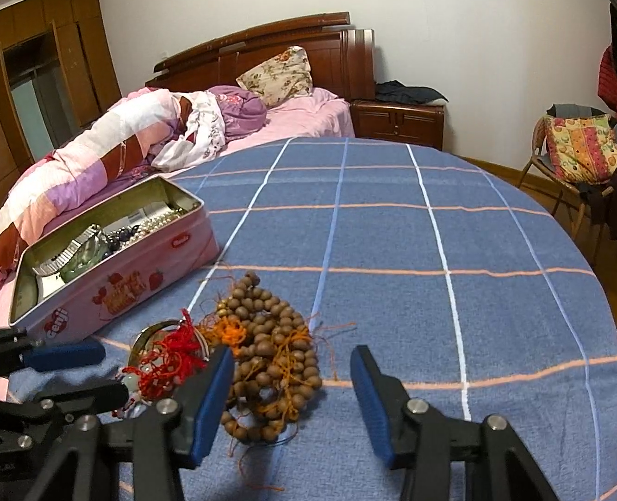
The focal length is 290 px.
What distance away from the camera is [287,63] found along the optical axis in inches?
57.24

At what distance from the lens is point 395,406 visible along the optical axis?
0.07m

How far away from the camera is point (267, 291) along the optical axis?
183 millimetres

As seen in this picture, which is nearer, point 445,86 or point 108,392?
point 108,392

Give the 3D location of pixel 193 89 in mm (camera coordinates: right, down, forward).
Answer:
(-881, -1324, 1876)

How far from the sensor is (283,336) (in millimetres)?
152

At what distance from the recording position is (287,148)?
412mm

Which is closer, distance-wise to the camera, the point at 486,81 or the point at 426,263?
the point at 426,263

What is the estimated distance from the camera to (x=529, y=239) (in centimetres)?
20.3

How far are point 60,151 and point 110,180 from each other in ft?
0.88

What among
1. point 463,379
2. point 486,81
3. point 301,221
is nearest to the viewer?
point 463,379

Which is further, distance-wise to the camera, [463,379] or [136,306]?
[136,306]

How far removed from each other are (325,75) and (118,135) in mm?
1271

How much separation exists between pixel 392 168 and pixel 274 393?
0.961 feet

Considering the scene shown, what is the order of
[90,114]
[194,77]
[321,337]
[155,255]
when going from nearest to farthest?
[321,337]
[155,255]
[194,77]
[90,114]

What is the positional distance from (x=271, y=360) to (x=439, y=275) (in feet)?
0.43

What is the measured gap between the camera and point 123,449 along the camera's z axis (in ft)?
0.17

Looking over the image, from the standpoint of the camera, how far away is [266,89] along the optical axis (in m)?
1.46

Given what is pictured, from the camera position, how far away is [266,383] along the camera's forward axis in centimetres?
12.6

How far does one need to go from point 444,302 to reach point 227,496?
17.1cm

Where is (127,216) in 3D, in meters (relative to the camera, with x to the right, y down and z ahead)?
(-0.221, -0.048, 0.296)

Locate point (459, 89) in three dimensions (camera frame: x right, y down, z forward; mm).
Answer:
(996, -1072, 1444)

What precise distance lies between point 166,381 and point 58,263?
0.19 metres
